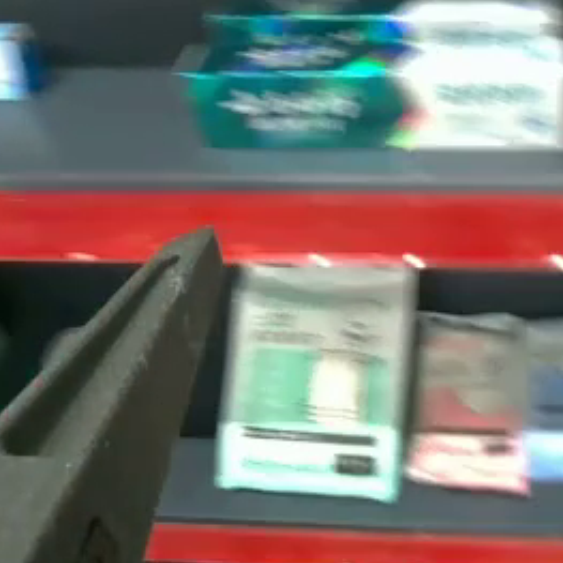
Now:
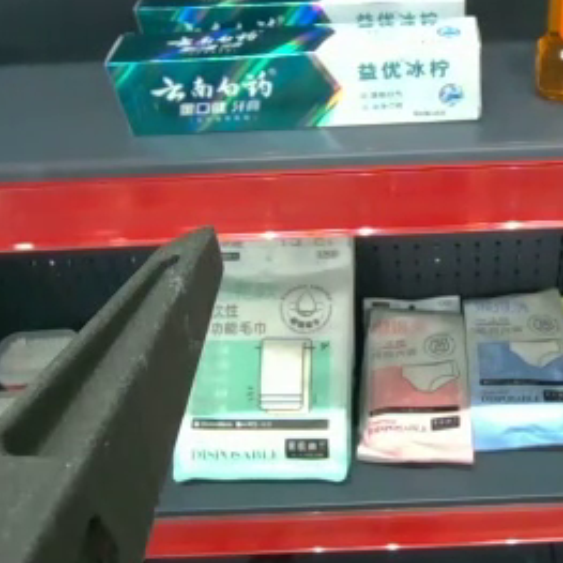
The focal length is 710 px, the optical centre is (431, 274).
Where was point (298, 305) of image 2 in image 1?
[353, 317]
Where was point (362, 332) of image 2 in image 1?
[417, 349]
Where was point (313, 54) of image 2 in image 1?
[395, 73]
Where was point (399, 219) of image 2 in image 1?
[471, 248]
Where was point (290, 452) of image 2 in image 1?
[339, 468]
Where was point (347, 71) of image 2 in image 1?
[428, 92]
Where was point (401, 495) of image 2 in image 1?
[447, 520]
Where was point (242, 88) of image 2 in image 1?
[315, 105]
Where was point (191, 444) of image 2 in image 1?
[240, 452]
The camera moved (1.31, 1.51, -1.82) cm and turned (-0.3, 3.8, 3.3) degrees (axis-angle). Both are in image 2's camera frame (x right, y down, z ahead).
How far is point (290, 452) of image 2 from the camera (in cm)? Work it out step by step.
Same point in image 1: (339, 468)
Lens distortion: small
Without the rotation = (339, 468) rotated by (0.3, -3.8, -3.3) degrees = (302, 472)
Shift in y = 472 - 452 = 20 px
Pixels from centre = 472 - 274 = 198 px
Depth = (focal length × move down - pixels from centre × move ahead) / shift = (710 × 1.51 - 198 × (-1.82)) / 20 = (1072.1 - (-360.36)) / 20 = 1432.46 / 20 = 71.6 cm
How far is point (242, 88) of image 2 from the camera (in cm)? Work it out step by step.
Same point in image 1: (315, 105)
Lens distortion: small
Without the rotation = (315, 105) rotated by (0.3, -3.8, -3.3) degrees = (256, 107)
Shift in y = 107 - 88 = 19 px
Pixels from centre = 107 - 274 = -167 px
Depth = (focal length × move down - pixels from centre × move ahead) / shift = (710 × 1.51 - (-167) × (-1.82)) / 19 = (1072.1 - 303.94) / 19 = 768.16 / 19 = 40.4 cm
